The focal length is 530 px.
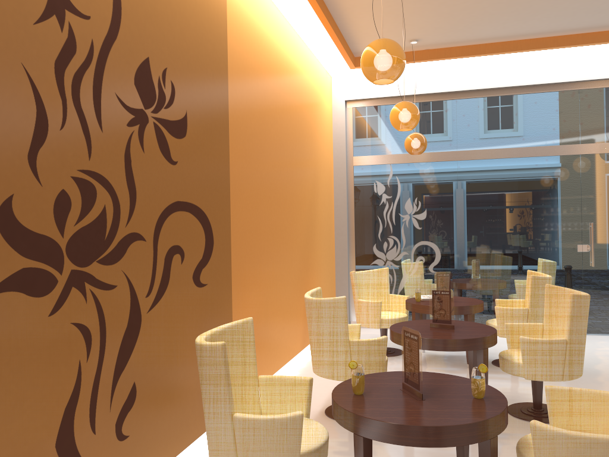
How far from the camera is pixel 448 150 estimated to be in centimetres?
778

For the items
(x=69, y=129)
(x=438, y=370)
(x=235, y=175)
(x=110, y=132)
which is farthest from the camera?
(x=438, y=370)

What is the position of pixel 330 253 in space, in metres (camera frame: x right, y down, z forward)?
(0.38, 0.37, 7.82)

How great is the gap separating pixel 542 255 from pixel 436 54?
3185mm

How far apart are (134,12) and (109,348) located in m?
1.87

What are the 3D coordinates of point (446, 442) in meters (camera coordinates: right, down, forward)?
(0.61, 0.92, 2.26)

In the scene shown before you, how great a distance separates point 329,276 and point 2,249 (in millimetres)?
5879

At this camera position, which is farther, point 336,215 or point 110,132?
point 336,215

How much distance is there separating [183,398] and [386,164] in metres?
5.40

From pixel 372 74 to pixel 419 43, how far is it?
408 centimetres

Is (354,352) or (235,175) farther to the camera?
(235,175)

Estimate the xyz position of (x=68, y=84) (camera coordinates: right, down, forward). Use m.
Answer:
(-1.10, -0.67, 2.46)

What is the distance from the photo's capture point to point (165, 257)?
3.27m

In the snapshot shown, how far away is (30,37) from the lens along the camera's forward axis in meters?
2.24

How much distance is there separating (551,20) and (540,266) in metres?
3.25

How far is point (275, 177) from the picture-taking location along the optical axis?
5.40 meters

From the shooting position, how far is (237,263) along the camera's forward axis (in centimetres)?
439

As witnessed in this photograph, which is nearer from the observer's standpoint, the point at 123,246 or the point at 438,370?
the point at 123,246

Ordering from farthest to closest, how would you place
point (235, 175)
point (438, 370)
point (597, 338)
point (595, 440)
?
point (597, 338) → point (438, 370) → point (235, 175) → point (595, 440)

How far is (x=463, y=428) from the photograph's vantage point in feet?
7.47

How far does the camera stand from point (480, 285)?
7658mm

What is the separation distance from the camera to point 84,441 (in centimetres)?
253

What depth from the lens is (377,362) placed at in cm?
411
